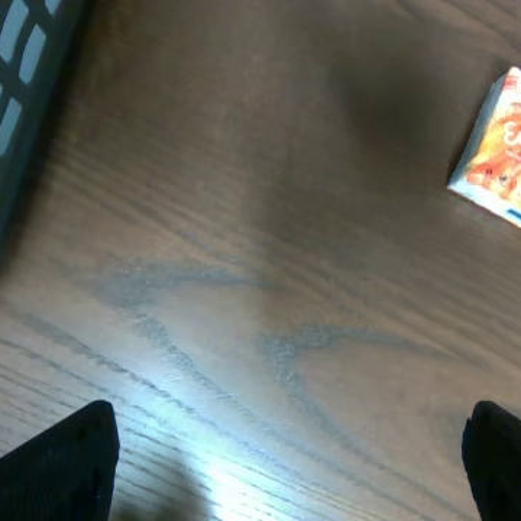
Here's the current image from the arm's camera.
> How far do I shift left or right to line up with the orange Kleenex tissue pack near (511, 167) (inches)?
Best guess: 4.7 in right.
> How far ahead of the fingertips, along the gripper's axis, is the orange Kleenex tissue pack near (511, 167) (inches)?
6.9 in from the fingertips.
